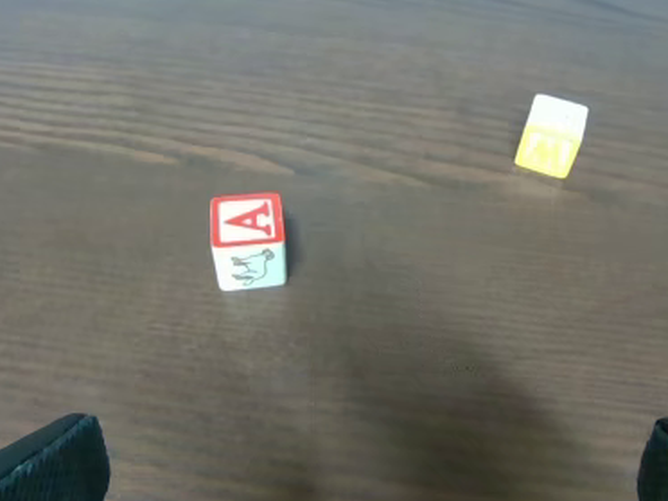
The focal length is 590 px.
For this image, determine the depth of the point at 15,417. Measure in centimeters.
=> Somewhere near 22.4 centimeters.
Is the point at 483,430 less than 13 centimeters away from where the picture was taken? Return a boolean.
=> false
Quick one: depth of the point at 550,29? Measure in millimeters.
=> Somewhere near 426 millimeters.
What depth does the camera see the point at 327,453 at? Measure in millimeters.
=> I'd say 218 millimeters.
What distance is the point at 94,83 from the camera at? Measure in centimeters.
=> Looks like 35.9 centimeters.
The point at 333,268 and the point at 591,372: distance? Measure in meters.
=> I get 0.122 meters.
